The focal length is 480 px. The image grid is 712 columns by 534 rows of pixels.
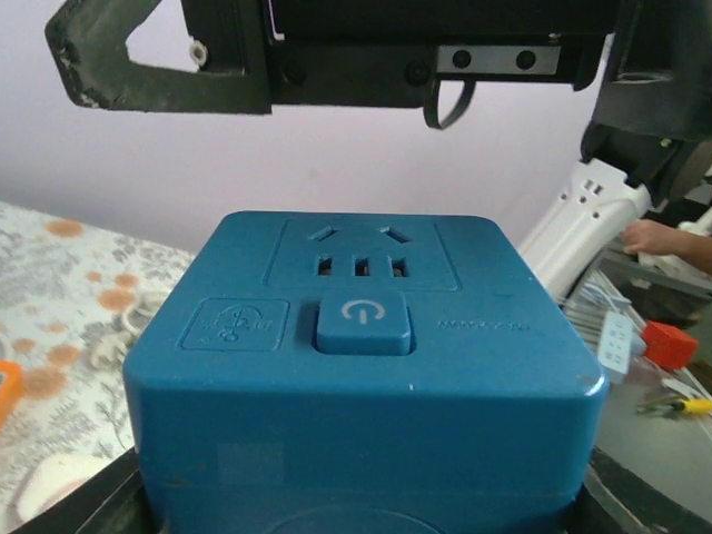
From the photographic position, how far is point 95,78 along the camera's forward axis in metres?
0.089

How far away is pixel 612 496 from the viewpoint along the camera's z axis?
2.41 inches

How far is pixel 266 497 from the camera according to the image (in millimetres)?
61

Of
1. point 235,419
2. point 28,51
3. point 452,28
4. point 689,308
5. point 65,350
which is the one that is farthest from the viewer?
point 689,308

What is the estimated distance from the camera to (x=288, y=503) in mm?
62

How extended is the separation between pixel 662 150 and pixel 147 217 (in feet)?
2.208

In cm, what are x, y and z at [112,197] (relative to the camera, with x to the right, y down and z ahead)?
(-37.2, -10.6, 72.4)

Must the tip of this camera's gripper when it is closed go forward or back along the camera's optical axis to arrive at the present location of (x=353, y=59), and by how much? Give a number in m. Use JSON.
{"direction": "forward", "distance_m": 0.055}

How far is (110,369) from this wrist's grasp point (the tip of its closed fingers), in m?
0.470

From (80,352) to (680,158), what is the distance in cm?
59.6

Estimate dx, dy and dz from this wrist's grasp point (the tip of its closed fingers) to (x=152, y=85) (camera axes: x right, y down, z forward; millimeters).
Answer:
(-44, -74, 7)

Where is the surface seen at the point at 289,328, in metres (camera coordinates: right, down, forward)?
(-0.009, 0.008, 0.064)

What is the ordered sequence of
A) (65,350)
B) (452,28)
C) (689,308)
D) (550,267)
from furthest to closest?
(689,308), (65,350), (550,267), (452,28)

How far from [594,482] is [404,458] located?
0.087 feet

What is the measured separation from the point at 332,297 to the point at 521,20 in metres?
0.118

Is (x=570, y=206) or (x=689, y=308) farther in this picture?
(x=689, y=308)

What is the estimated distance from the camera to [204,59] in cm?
14.3

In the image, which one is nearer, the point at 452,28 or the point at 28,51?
the point at 452,28

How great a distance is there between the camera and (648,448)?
648 millimetres

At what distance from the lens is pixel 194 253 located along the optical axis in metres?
0.773

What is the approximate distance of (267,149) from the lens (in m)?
0.695

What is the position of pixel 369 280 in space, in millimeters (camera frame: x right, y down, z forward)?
(2, 2, 77)

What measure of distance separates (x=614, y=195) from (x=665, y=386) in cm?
54.2

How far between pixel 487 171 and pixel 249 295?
27.49 inches

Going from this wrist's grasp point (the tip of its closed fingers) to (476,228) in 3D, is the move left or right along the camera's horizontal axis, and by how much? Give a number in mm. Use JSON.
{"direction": "right", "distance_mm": 24}

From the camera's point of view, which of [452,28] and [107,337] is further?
[107,337]

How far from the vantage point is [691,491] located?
604 mm
